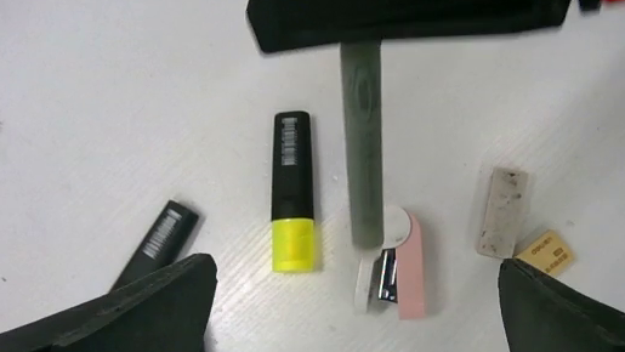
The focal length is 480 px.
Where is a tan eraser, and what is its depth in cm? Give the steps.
Pixel: (546, 253)
Opposite edges: (533, 240), (560, 273)
Size in pixels = √((560 − 533)² + (273 − 240)²) = 43 px
Actual size ≈ 2.4 cm
Distance = focal length × actual size / size in pixels = 480 × 2.4 / 43 = 26.8 cm
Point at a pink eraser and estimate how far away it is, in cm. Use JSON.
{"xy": [413, 268], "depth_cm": 27.1}
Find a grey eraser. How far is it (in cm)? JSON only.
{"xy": [504, 214], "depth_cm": 28.1}
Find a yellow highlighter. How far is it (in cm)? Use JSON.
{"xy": [294, 197], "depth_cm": 29.6}
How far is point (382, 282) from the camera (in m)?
0.274
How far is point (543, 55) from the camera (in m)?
0.306
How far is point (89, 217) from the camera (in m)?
0.328
